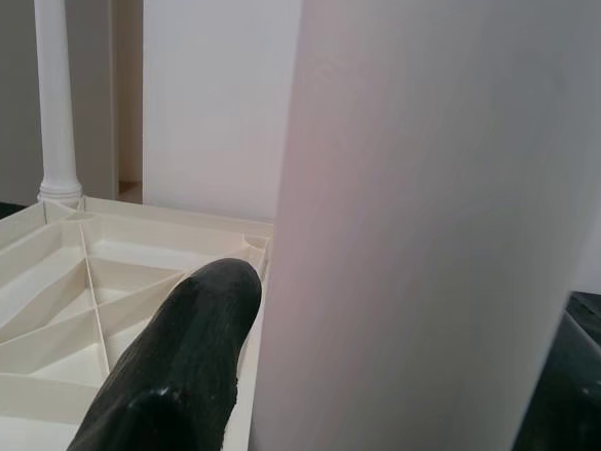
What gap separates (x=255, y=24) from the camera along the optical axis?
0.470 m

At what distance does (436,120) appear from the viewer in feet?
0.202

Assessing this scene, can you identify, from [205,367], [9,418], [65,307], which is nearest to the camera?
[205,367]

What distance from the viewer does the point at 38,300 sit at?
35.1 centimetres

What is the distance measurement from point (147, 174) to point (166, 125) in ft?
0.216

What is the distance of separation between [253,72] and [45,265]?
300 mm

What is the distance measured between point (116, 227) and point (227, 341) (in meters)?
0.477

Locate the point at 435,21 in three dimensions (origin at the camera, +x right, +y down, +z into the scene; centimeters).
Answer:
(1.9, -3.0, 6.0)

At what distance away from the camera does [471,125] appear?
60 mm

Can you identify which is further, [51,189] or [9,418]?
[51,189]

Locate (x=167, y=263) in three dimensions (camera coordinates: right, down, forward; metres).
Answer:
(-0.145, 0.041, 0.459)

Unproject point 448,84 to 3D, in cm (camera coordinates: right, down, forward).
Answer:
(2.1, -2.0, 6.0)

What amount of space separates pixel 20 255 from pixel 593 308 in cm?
61.5

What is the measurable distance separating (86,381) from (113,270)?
6.16 inches

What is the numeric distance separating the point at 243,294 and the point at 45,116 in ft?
1.548

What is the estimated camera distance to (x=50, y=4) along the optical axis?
0.432 meters

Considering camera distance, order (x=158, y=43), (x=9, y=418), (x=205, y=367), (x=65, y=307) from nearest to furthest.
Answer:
(x=205, y=367) < (x=9, y=418) < (x=65, y=307) < (x=158, y=43)

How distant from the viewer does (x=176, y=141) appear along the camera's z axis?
51.5 cm

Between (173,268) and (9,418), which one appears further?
(173,268)

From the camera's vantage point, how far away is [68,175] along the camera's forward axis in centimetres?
47.6

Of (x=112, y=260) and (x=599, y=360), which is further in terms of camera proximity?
(x=112, y=260)

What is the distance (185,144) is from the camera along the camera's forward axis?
20.24 inches

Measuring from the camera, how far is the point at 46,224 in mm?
486
